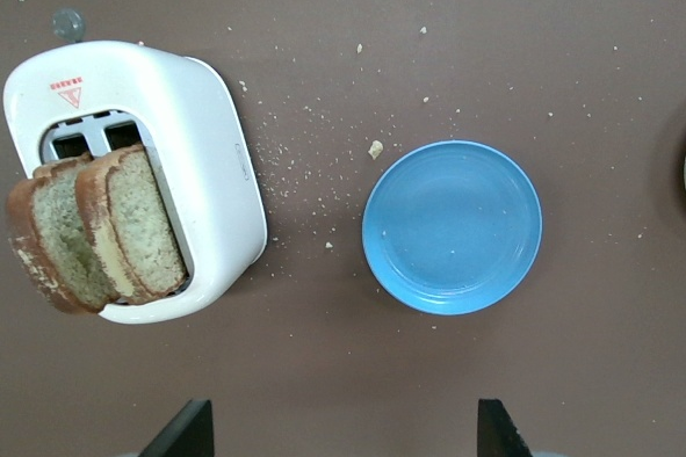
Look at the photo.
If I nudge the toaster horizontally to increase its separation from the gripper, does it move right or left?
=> left
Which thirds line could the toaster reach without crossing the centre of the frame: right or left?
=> left
